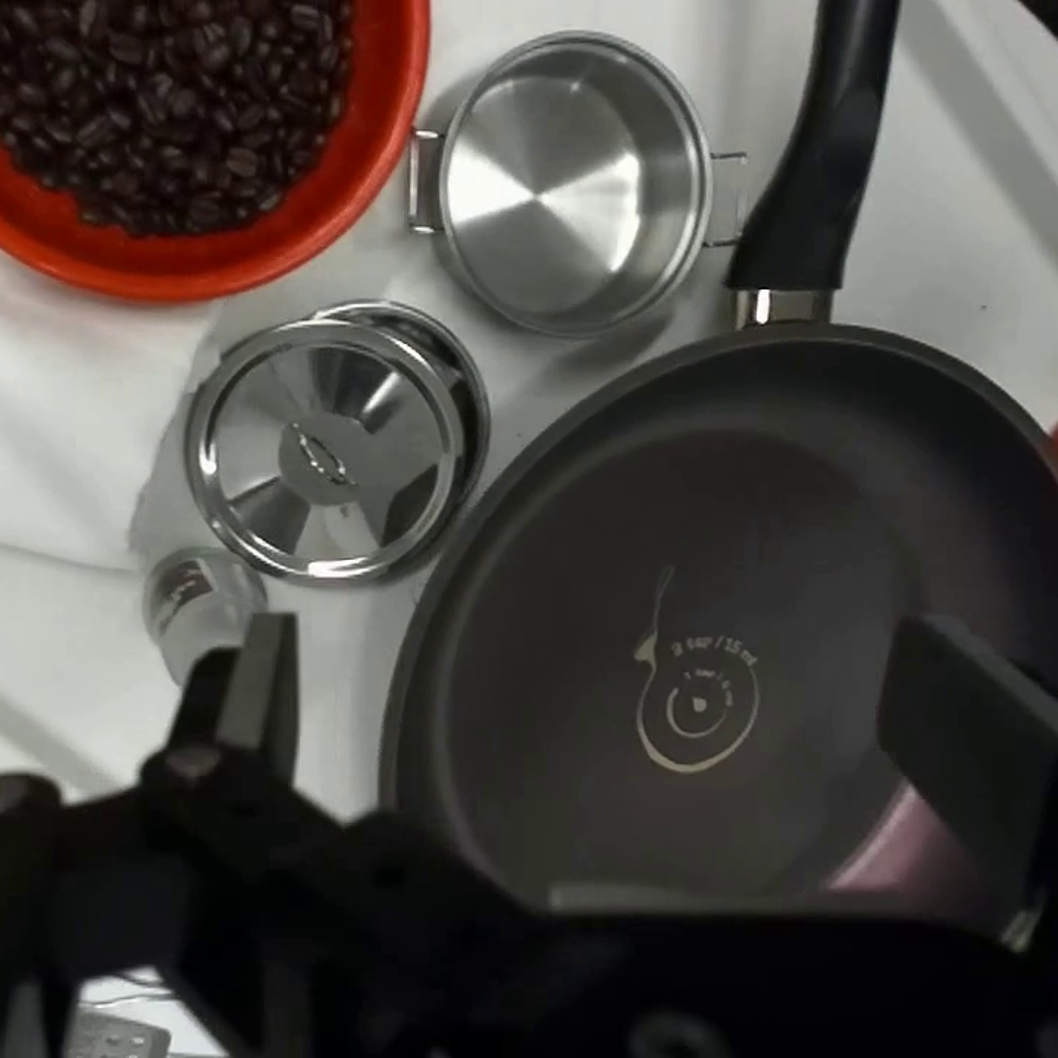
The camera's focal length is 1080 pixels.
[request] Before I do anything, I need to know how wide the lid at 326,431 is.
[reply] Maybe 3.9 inches.
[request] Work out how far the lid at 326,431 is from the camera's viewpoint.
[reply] 15.3 inches or so.
